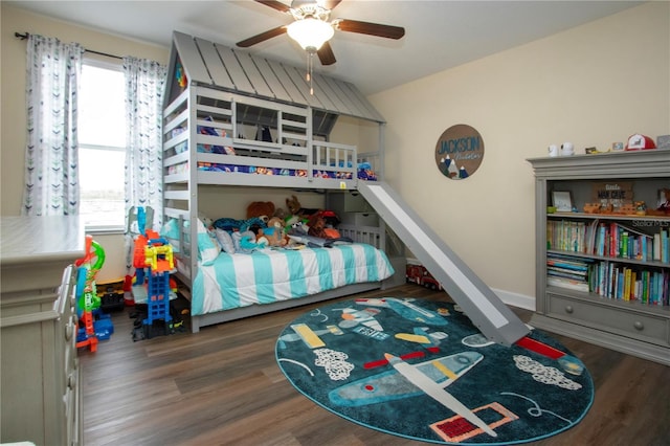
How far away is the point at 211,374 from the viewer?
209 cm

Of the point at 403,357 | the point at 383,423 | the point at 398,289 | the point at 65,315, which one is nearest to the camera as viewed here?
the point at 65,315

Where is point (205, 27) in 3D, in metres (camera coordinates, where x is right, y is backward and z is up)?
(-1.19, -3.10, 1.80)

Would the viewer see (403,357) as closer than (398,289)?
Yes

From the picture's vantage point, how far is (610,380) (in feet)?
6.70

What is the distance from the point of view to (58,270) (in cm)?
69

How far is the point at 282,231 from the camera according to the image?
3857 mm

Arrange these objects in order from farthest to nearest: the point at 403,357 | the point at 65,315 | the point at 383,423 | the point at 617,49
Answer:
1. the point at 617,49
2. the point at 403,357
3. the point at 383,423
4. the point at 65,315

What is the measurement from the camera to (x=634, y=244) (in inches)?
100

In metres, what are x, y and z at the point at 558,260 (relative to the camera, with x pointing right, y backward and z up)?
(1.94, -2.92, -0.32)

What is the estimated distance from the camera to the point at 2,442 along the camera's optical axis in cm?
68

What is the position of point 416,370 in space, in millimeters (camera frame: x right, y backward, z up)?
(510, -2109, -924)

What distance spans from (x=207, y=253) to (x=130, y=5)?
7.07 ft

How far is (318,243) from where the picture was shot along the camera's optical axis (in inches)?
149

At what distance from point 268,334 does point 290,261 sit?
742mm

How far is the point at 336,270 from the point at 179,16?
8.98 ft

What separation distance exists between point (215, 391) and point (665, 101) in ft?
12.5

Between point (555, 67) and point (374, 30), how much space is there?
2001 mm

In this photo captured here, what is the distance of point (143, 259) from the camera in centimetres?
267

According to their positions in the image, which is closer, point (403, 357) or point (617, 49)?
point (403, 357)

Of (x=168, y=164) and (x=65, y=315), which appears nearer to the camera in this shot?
(x=65, y=315)

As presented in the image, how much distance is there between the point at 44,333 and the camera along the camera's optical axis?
2.31 ft

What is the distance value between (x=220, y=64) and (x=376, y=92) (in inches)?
98.9
